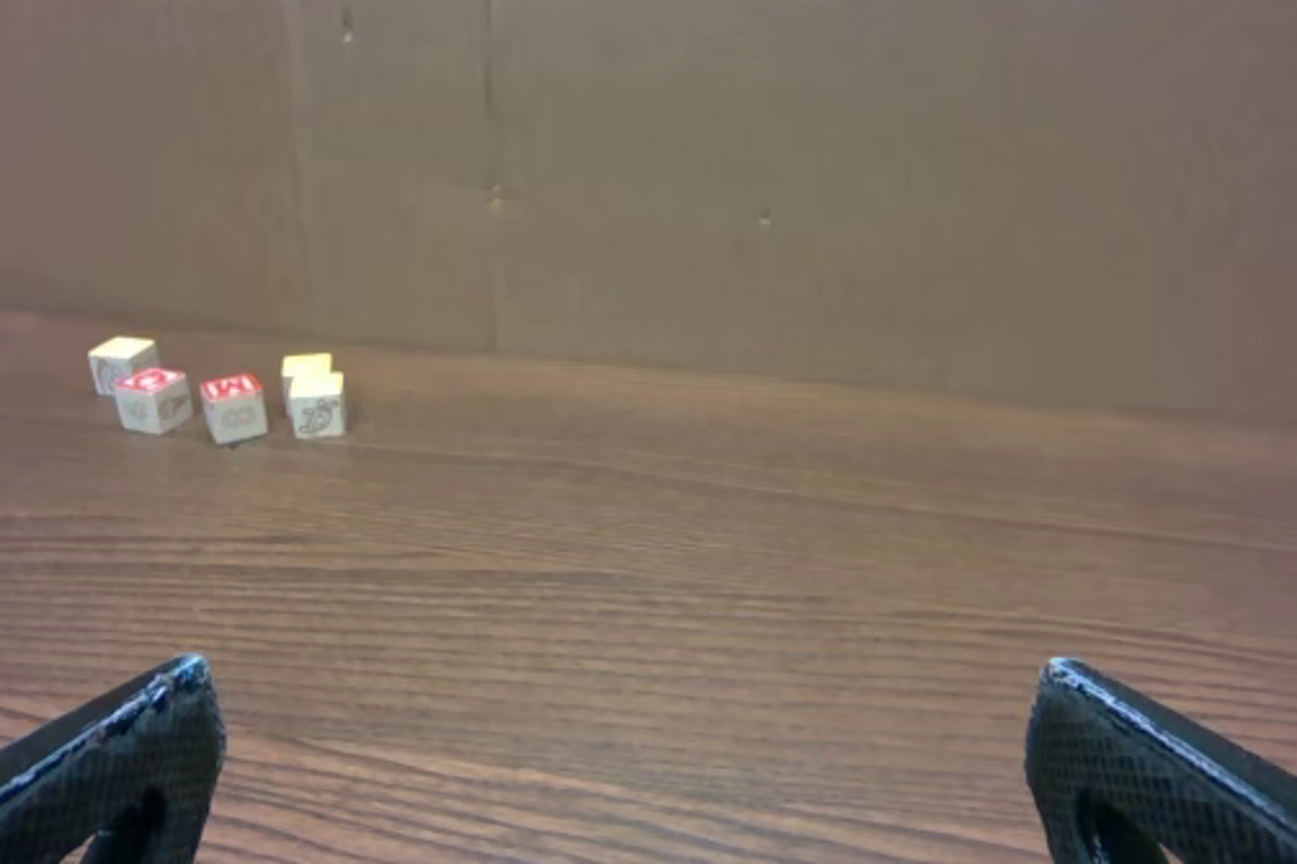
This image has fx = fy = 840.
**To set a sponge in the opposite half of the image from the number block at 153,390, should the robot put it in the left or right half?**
right

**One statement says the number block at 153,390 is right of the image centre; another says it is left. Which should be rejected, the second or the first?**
the first

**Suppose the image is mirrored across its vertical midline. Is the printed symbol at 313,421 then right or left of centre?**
right

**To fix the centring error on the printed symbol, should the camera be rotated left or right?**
left

